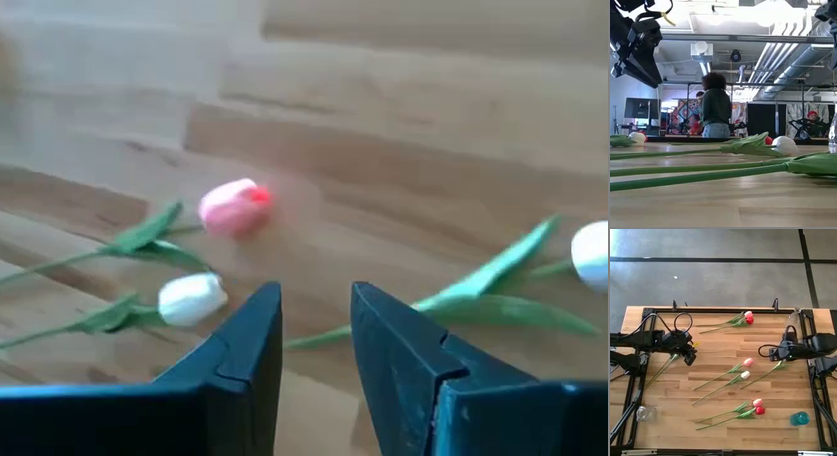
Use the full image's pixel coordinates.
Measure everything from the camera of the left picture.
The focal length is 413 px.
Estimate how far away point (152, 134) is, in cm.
32.6
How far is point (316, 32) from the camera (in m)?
0.283
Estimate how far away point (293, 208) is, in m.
0.285
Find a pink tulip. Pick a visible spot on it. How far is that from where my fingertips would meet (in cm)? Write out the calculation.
Where the fingertips would meet: pixel (325, 297), depth ≈ 10.9 cm
Pink tulip: pixel (236, 207), depth ≈ 26.8 cm
Ahead = object depth − fingertip depth = 26.8 − 10.9 = 15.9 cm
Right of the fingertips ≈ -4.3 cm
Down from the fingertips ≈ -3.2 cm
Distance = √(ahead² + right² + down²) = √(15.9² + (-4.3)² + (-3.2)²) = 16.8 cm
